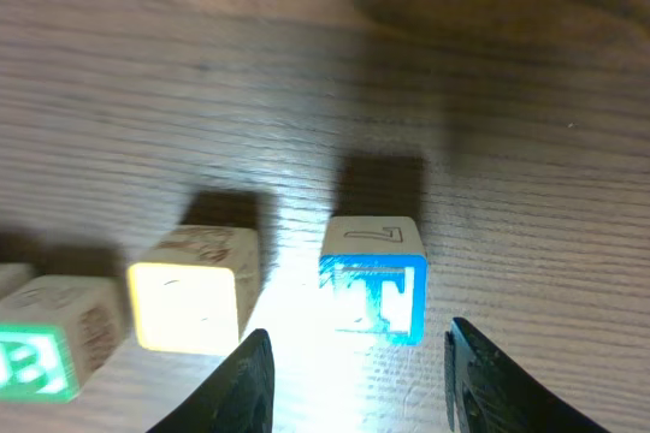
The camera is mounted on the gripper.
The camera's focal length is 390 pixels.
For someone standing behind the camera and facing the same way, is the green block seen at (23, 353) to their right or left of the yellow cube seen at (194, 277)?
=> Left
If you scanned the image starting at its right edge, which would you reach last, the green block seen at (23, 353) or the yellow cube seen at (194, 277)?
=> The green block
